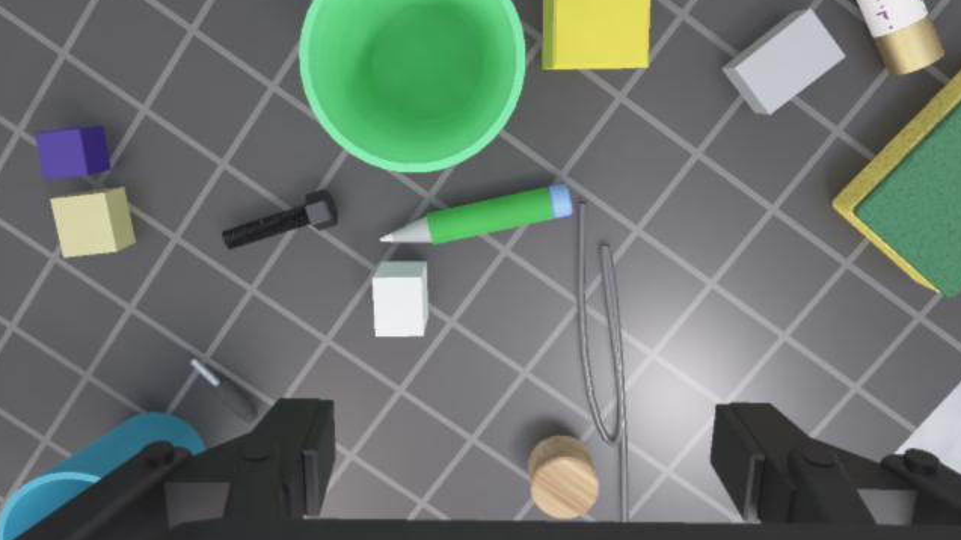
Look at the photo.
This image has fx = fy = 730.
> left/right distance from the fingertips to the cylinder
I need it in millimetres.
38 mm right
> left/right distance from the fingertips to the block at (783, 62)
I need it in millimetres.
125 mm right
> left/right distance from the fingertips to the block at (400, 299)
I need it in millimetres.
37 mm left
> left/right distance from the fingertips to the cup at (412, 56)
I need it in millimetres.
32 mm left
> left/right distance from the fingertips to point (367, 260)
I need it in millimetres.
55 mm left
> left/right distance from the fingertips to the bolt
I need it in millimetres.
91 mm left
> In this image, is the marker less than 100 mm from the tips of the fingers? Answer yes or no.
No
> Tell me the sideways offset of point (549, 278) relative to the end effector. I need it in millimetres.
32 mm right
